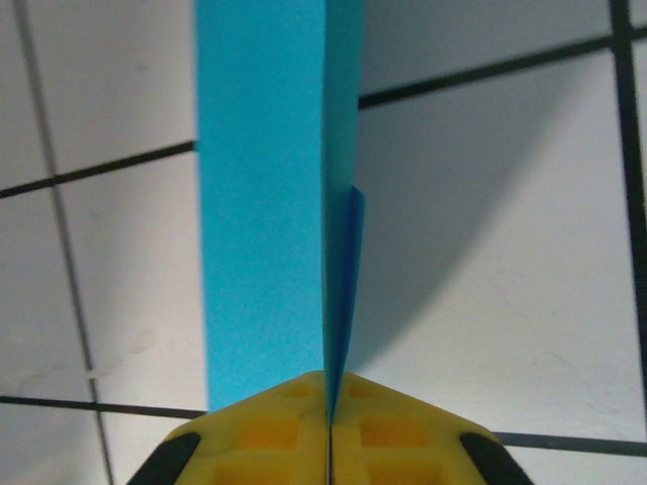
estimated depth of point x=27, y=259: 182mm
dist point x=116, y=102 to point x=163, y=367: 104mm
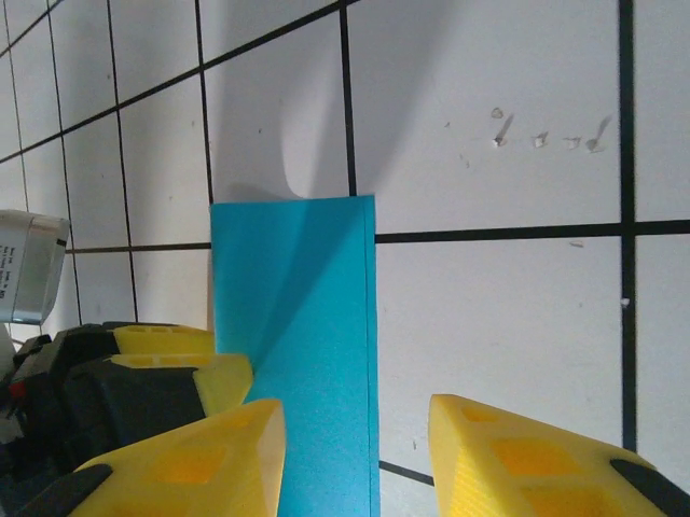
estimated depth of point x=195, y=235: 255mm
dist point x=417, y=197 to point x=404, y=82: 45mm
